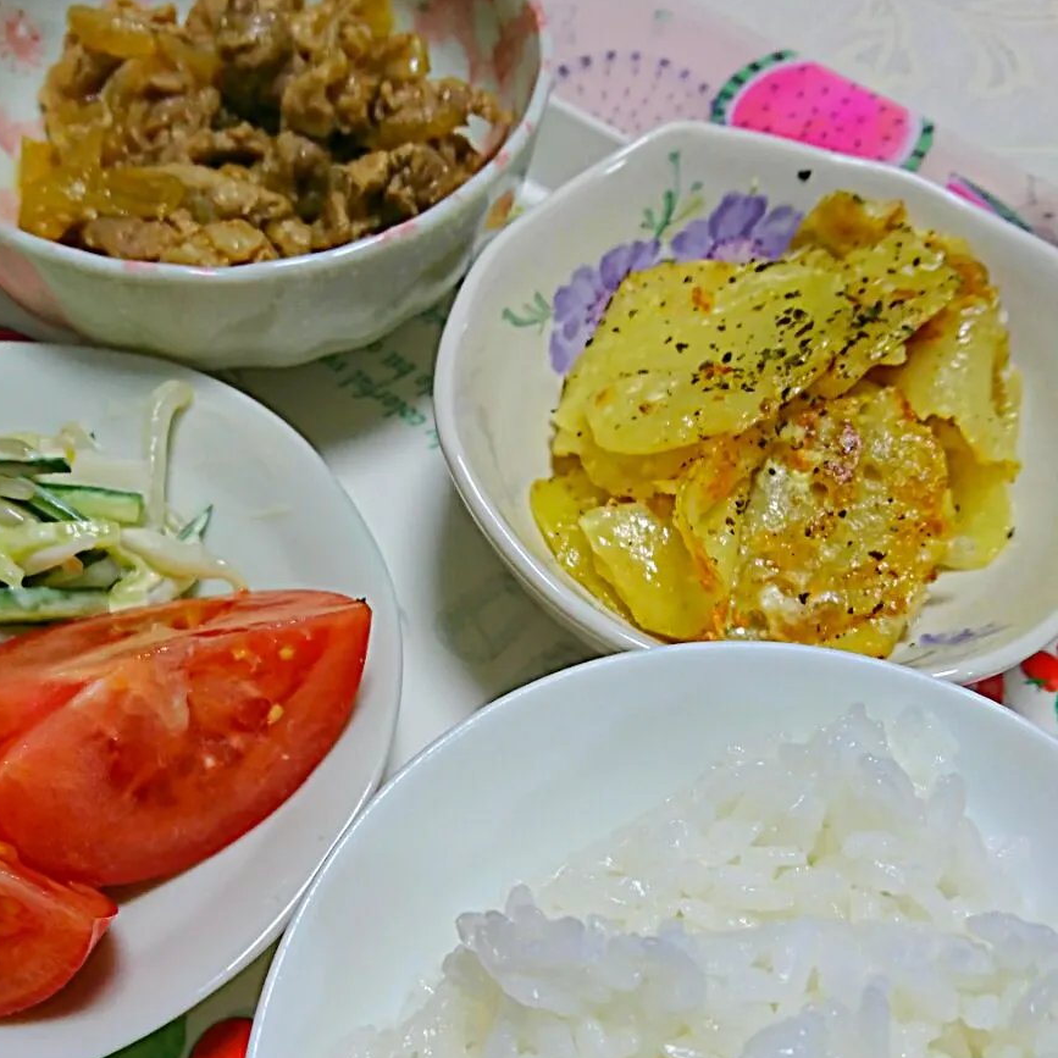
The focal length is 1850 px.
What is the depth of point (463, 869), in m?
0.275
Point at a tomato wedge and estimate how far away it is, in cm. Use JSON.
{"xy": [156, 729], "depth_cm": 28.6}
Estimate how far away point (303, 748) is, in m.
0.294
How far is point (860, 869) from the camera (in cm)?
26.2
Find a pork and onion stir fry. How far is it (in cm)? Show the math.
Position in the image: (245, 123)
Endpoints: (21, 160), (483, 89)
Span in pixels = sqrt((483 - 21)^2 + (160 - 89)^2) = 467 px
Physical span ≈ 8.6 cm
Distance = focal length * physical span / span in pixels = 1850 * 8.6 / 467 = 34.1 cm
